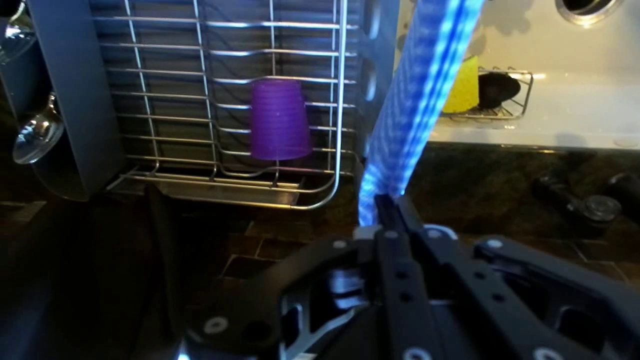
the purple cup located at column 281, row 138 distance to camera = 41.4 cm
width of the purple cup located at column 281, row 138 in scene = 6.4 cm
